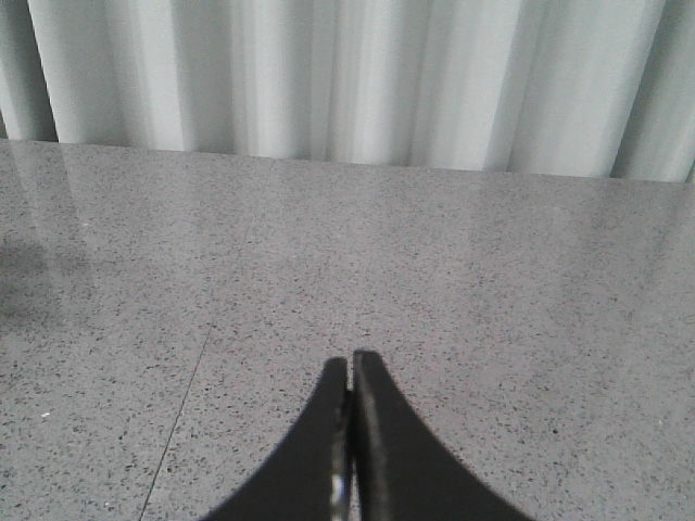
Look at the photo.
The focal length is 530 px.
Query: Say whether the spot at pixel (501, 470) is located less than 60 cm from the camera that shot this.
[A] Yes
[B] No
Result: A
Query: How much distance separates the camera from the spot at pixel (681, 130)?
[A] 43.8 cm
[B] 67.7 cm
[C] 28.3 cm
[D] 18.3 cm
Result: B
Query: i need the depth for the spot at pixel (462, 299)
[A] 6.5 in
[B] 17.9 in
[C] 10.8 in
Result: B
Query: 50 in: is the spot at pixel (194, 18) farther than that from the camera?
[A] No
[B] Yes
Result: A
